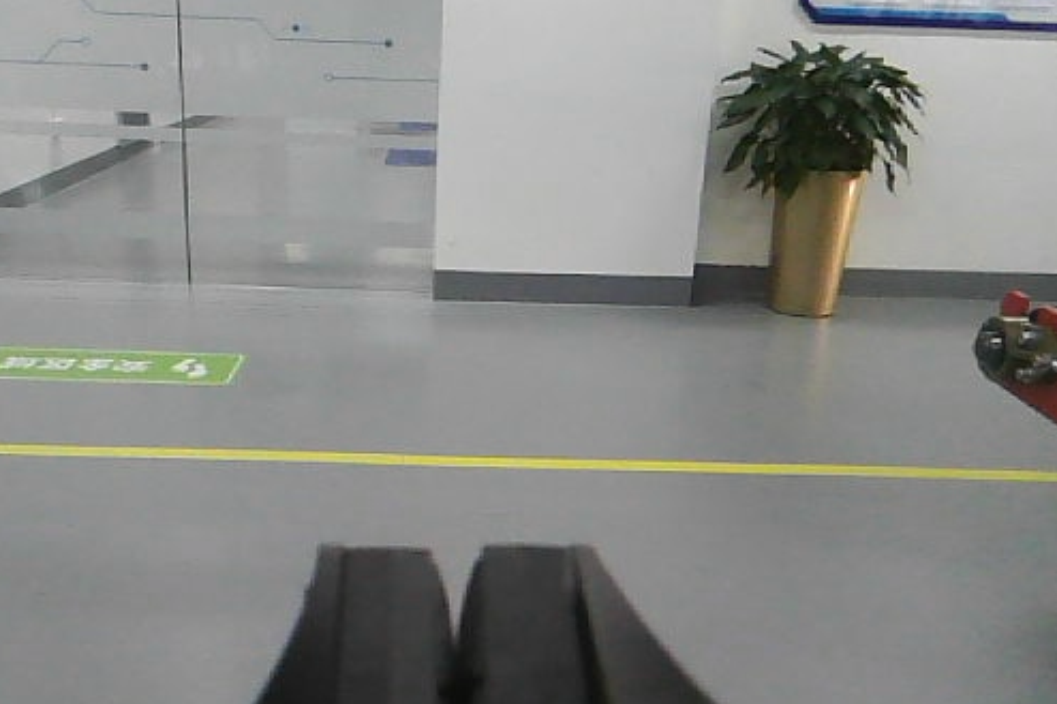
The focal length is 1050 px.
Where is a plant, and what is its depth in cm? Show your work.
Pixel: (829, 108)
Edge pixels: (722, 118), (910, 118)
Span in pixels = 910 − 722 = 188 px
Actual span ≈ 64.0 cm
Depth = focal length × actual span ÷ span in pixels = 1050 × 64.0 ÷ 188 = 357.4 cm
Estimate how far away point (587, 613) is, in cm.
10.1
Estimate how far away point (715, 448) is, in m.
2.627
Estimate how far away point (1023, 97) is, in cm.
396.1
